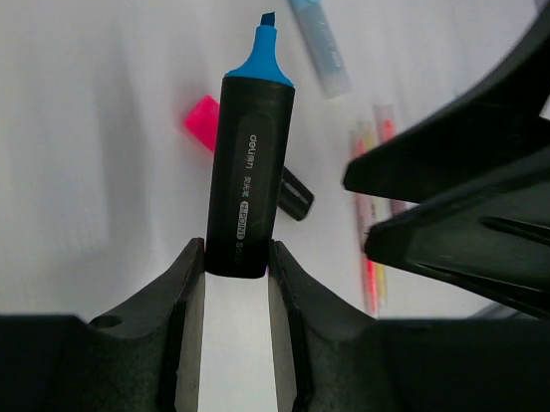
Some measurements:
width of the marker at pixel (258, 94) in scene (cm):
2.5
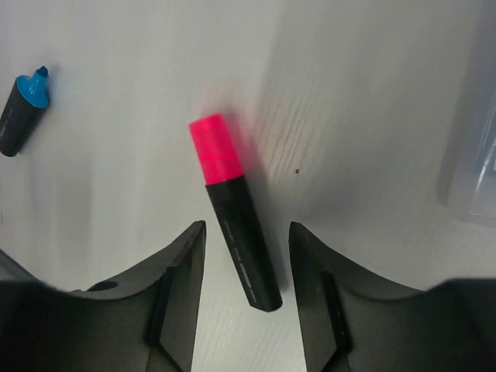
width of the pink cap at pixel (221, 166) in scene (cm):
1.8
